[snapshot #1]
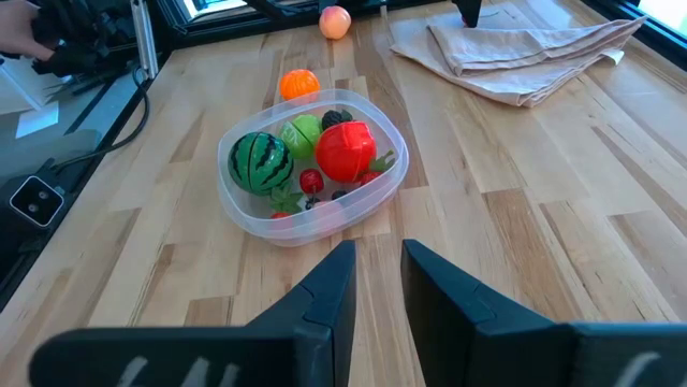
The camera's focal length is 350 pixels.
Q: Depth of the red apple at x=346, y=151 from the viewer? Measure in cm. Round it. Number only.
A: 30
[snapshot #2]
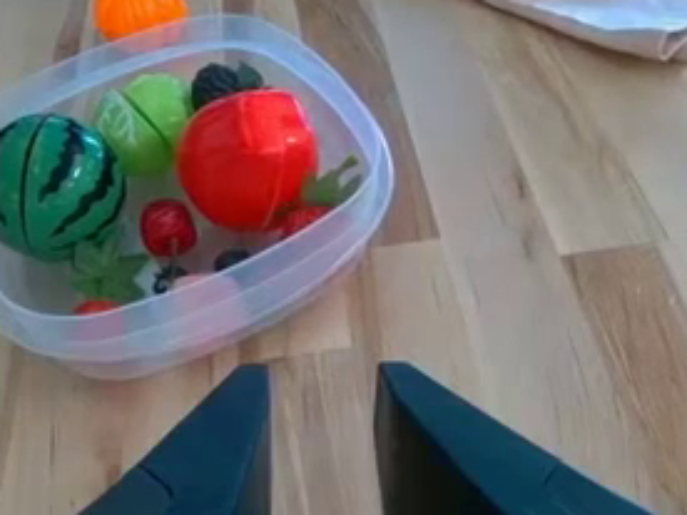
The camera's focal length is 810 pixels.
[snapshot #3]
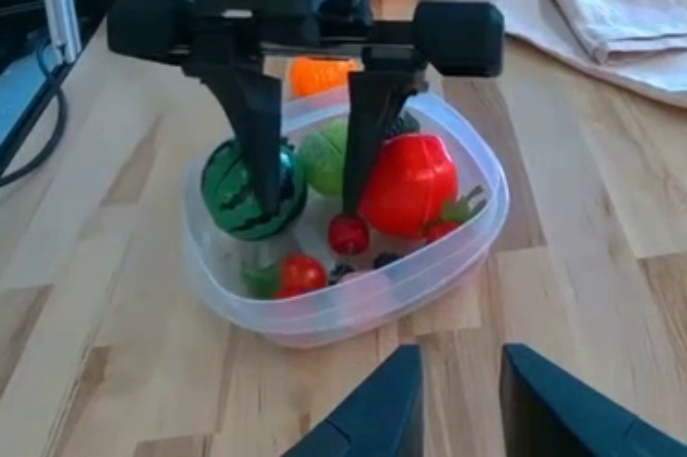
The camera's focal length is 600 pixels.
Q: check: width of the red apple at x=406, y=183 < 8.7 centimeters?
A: Yes
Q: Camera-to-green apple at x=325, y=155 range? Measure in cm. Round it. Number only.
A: 33
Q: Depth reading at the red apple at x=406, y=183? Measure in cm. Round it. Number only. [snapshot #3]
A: 30
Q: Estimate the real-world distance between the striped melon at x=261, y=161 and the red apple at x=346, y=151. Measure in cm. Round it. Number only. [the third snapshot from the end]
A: 7
